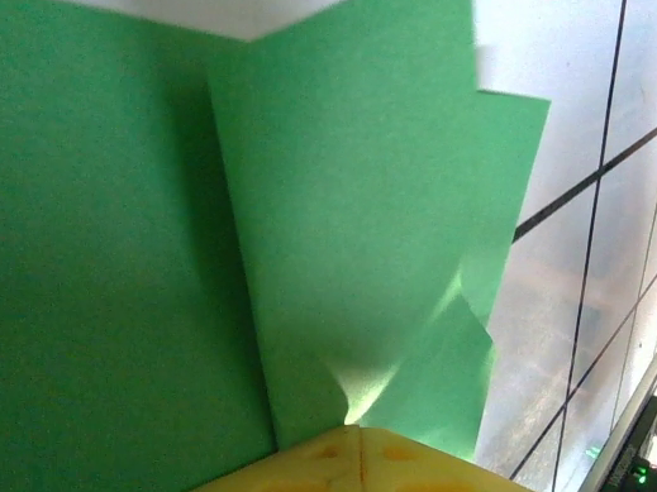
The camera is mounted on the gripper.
Input: Estimate, in the real 3D scene, the distance from pixel (296, 96) to pixel (227, 168). Use m.
Output: Roughly 0.014 m in a straight line.
Input: What is the distance between the camera and pixel (456, 305)? Use m.
Output: Its depth is about 0.111 m.
Input: Calculate the distance from pixel (372, 350) to pixel (608, 146). Use m.
Output: It comes to 0.127 m.
Input: Which has the lower depth value, pixel (227, 168) or pixel (608, 146)?
Output: Pixel (227, 168) is closer to the camera.
Input: Please give distance of pixel (296, 218) from pixel (456, 305). Use m.
Output: Roughly 0.055 m in a straight line.
Input: Where along the depth axis is pixel (296, 96), counting from the camera? Use m.
Output: Roughly 0.066 m from the viewpoint.
Input: Which one is less deep in the scene, pixel (617, 459) or pixel (372, 350)?
Output: It looks like pixel (372, 350) is nearer.
